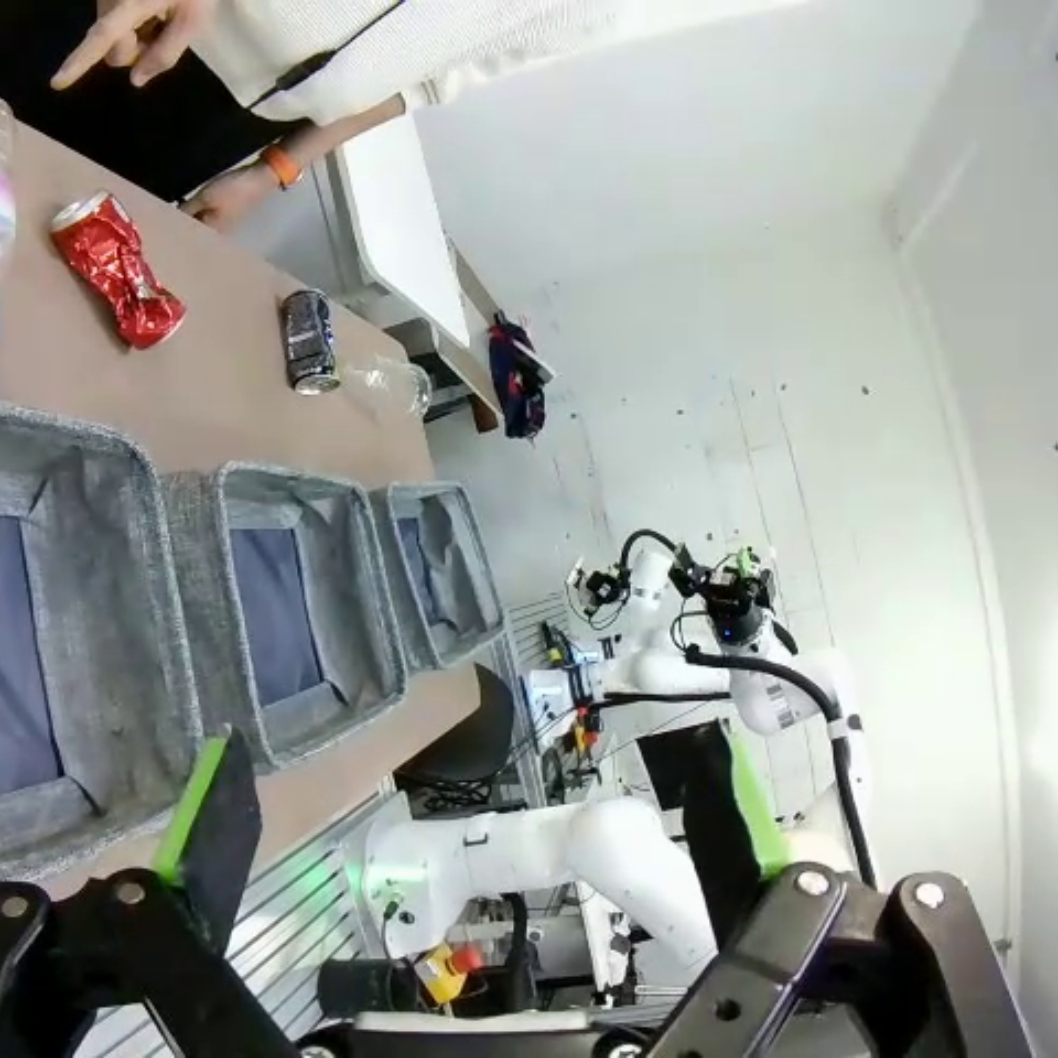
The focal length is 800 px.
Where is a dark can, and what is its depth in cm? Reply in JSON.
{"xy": [311, 362], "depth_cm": 85.2}
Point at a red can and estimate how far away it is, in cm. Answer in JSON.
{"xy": [95, 232], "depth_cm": 51.9}
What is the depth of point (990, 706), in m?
3.04
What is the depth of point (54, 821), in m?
0.41
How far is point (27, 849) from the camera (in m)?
0.36
